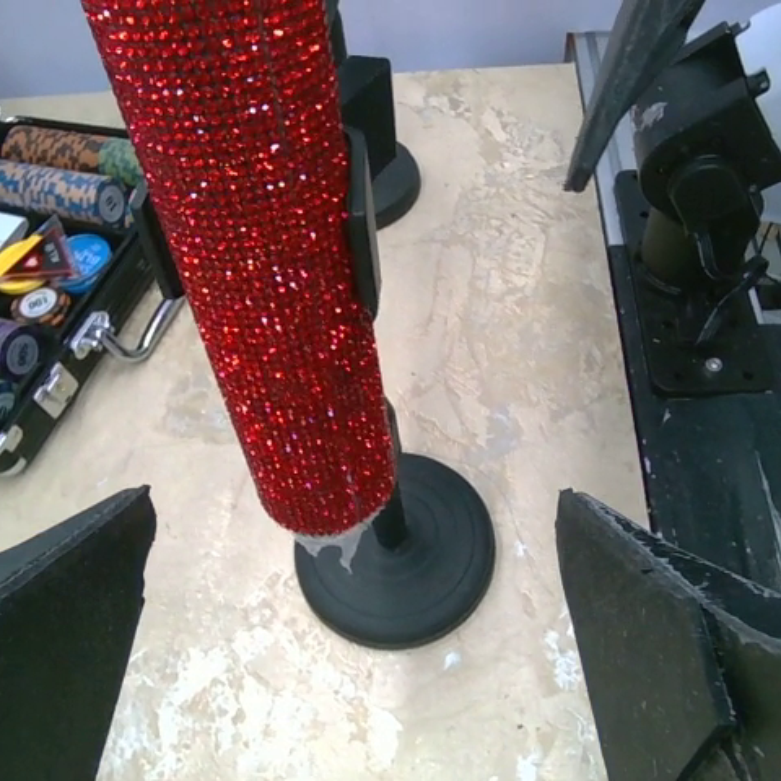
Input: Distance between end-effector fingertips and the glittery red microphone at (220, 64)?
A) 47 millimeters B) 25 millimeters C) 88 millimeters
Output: C
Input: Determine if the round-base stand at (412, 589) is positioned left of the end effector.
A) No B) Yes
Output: A
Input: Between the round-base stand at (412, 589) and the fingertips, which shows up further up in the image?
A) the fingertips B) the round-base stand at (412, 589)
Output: A
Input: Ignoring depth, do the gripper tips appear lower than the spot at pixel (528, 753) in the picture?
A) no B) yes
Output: A
